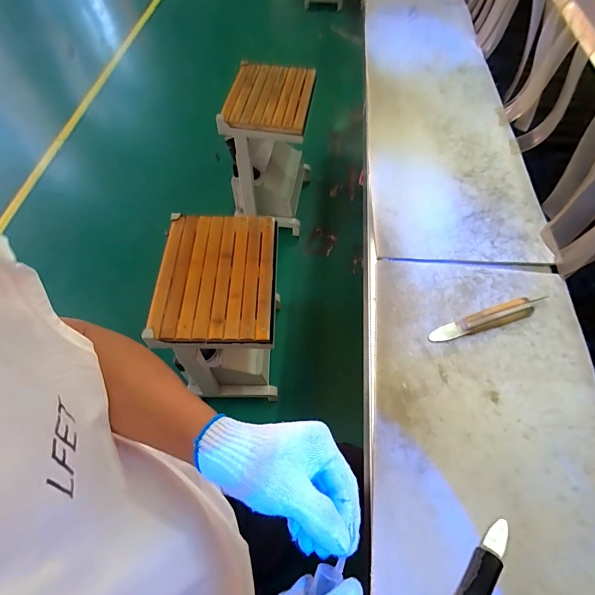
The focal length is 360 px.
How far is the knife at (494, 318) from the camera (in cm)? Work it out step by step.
Edges: (427, 338), (547, 297)
Real span parallel to the image plane ≈ 18.5 cm
Apparent span = √((547 - 427)² + (338 - 297)²) = 127 px
Distance = focal length × real span / apparent span = 360 × 18.5 / 127 = 52.4 cm
